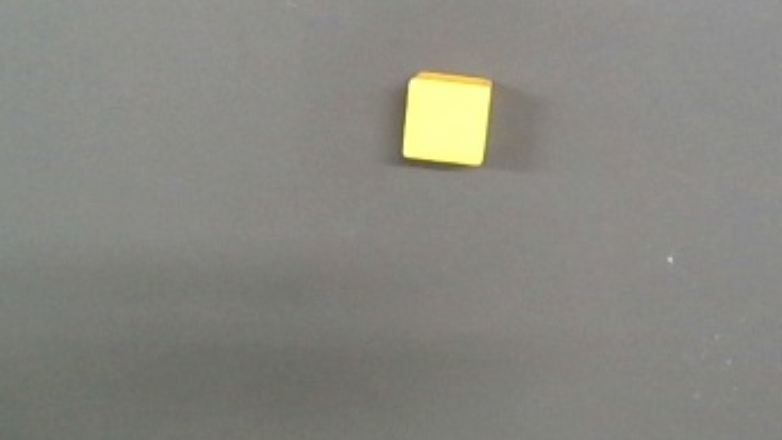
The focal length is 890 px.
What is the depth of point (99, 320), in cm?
63.3
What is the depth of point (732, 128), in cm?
59.0
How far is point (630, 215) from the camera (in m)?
0.603
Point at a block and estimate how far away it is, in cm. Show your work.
Position in the image: (450, 108)
Edges: (442, 163), (451, 77)
Size in pixels = √((451 − 442)² + (163 − 77)²) = 86 px
Physical size ≈ 5.4 cm
Depth = focal length × physical size / size in pixels = 890 × 5.4 / 86 = 55.9 cm
